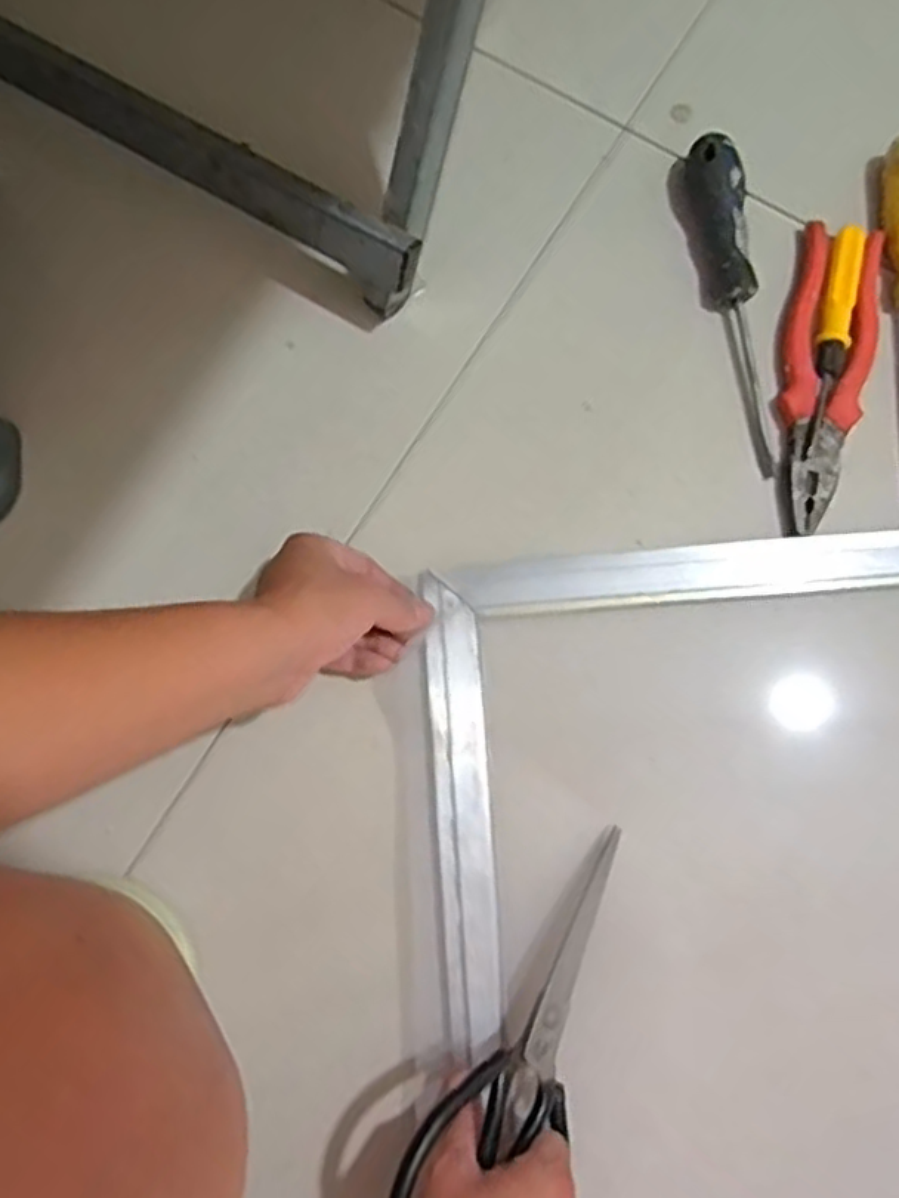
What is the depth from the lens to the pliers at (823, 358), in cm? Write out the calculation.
Opposite edges: (847, 226), (795, 535)
True span across the view ≈ 18.5 cm
Span in pixels = sqrt((847 - 795)^2 + (535 - 226)^2) = 313 px
Focal length ≈ 890 px
Depth = focal length * true span / span in pixels = 890 * 18.5 / 313 = 52.6 cm
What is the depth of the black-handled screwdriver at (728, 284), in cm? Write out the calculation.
Opposite edges: (724, 134), (764, 476)
True span across the view ≈ 20.4 cm
Span in pixels = sqrt((764 - 724)^2 + (476 - 134)^2) = 344 px
Depth = focal length * true span / span in pixels = 890 * 20.4 / 344 = 52.8 cm
